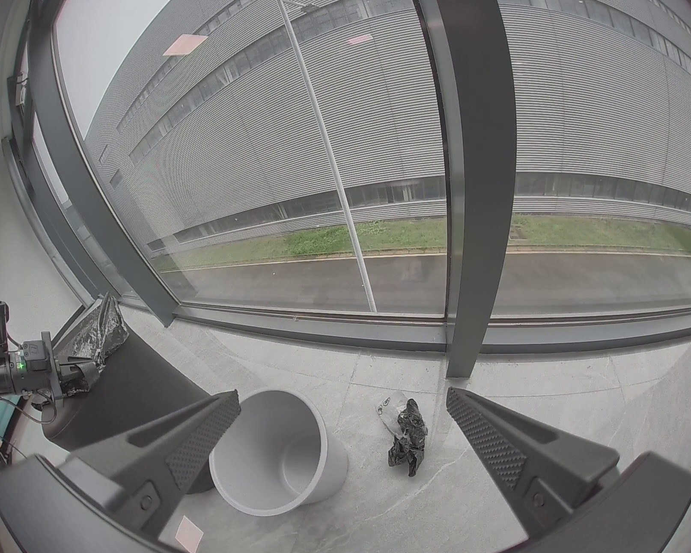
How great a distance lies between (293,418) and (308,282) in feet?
1.321

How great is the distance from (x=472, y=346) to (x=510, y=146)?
1.270 feet

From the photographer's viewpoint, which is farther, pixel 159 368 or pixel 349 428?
pixel 349 428

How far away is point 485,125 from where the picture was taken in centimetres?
19.2

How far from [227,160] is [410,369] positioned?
0.751 m

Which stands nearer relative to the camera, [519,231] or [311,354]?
[519,231]

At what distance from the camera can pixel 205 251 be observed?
759 mm

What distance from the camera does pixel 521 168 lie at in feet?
1.123

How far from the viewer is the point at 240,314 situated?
0.911 meters

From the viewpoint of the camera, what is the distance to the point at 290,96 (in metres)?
0.365

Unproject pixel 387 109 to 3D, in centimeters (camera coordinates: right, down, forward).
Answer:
(7.7, -30.3, 34.6)

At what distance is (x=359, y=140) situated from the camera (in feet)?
1.303

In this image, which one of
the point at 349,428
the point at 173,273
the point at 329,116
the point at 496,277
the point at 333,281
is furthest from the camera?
the point at 173,273

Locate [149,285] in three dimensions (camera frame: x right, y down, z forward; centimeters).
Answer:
(-108.9, 4.2, 98.0)

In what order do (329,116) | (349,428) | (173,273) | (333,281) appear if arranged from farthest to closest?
1. (173,273)
2. (333,281)
3. (349,428)
4. (329,116)

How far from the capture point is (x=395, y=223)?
1.623 ft

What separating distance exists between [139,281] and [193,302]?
331mm

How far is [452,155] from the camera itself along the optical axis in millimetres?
304

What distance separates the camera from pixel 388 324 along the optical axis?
67.7 centimetres

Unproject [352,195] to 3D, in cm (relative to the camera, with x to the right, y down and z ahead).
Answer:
(1.6, -17.9, 48.1)

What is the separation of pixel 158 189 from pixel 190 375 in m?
0.738

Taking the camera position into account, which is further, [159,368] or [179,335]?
[179,335]

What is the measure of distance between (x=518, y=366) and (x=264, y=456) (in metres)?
0.690
